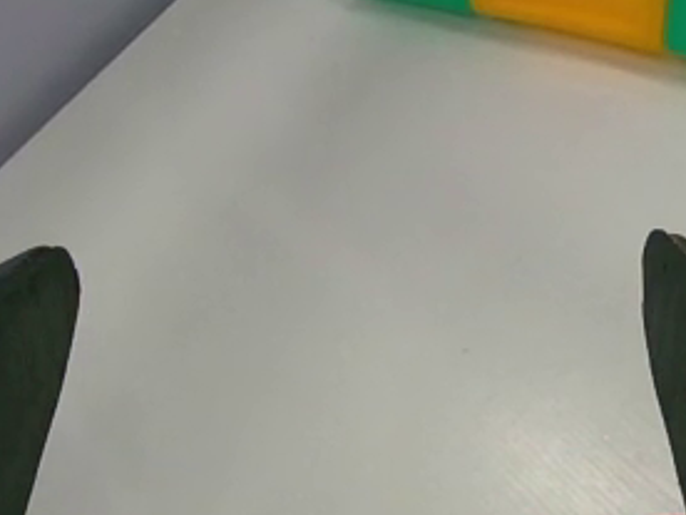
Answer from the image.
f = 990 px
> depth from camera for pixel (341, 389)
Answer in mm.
From the lens, pixel (341, 389) is about 489 mm away.
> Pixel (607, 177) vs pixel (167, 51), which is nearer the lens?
In this photo, of pixel (607, 177) and pixel (167, 51), the one closer to the camera is pixel (607, 177).
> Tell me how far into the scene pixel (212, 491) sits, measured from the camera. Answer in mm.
Measured from the camera, pixel (212, 491) is 494 mm away.
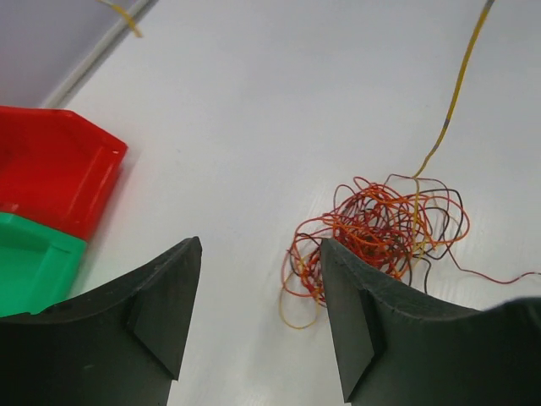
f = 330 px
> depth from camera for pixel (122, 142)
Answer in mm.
From the lens, pixel (122, 142) is about 377 mm away.
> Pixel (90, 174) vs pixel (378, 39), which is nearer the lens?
In this photo, of pixel (90, 174) and pixel (378, 39), the one closer to the camera is pixel (90, 174).
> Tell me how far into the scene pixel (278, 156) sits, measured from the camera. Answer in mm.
Measured from the camera, pixel (278, 156) is 388 mm away.
